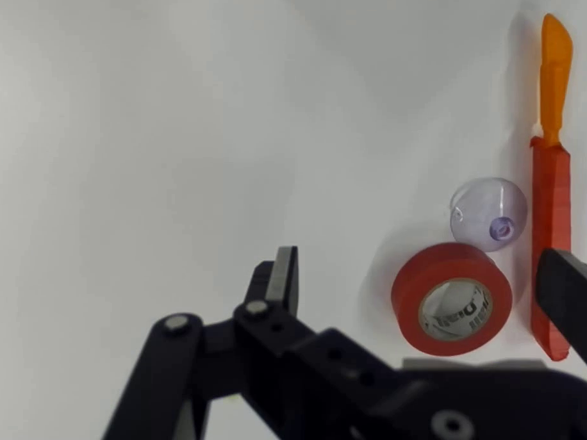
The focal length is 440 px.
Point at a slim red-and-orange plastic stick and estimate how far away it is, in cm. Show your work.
Position in the image: (550, 196)
Endpoints: (532, 187), (570, 187)
Span in the image = 570 - 532 = 38 px
Real span: about 1.9 cm
Depth = focal length * real span / span in the image = 440 * 1.9 / 38 = 22.0 cm
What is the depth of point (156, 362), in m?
0.09
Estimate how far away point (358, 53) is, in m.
0.21
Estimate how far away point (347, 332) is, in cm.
26.8
